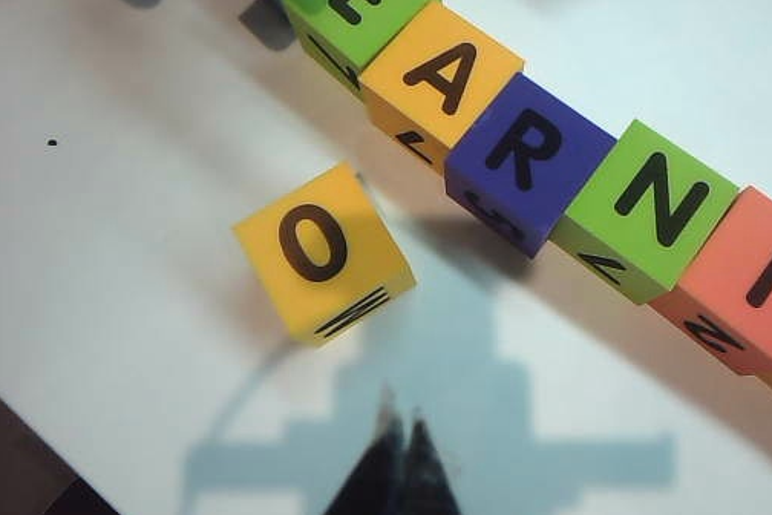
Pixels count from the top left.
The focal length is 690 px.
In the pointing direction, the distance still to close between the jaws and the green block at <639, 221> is 134 mm.
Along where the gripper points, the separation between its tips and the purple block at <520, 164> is 151 mm.
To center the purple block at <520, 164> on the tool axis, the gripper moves 24 mm right and 48 mm down.
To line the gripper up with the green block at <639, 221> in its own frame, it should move 65 mm right and 60 mm down.
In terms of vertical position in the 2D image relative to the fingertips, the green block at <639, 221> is further up.
